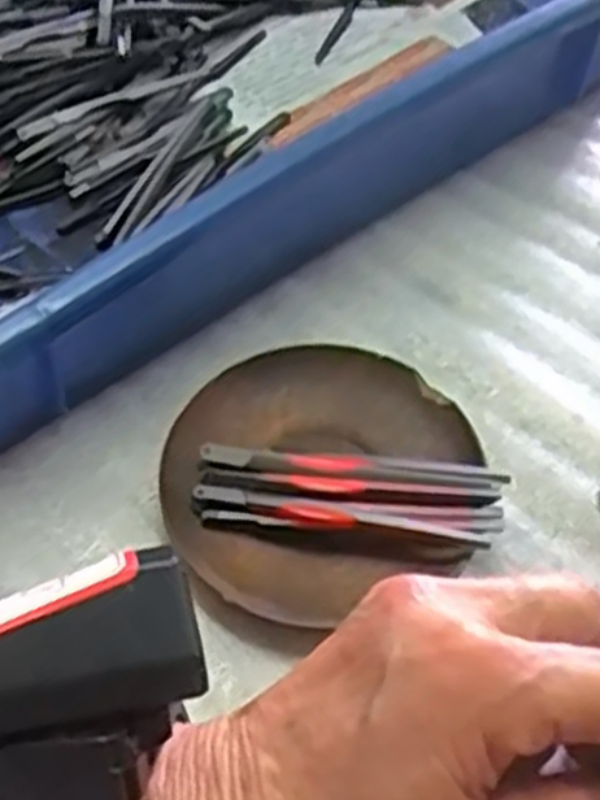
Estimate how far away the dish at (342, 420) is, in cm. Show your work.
Opposite edges: (159, 464), (486, 464)
True span ≈ 12.1 cm
Apparent span = 486 − 159 = 327 px
Focal length ≈ 1030 px
Depth = focal length × true span / apparent span = 1030 × 12.1 / 327 = 38.1 cm
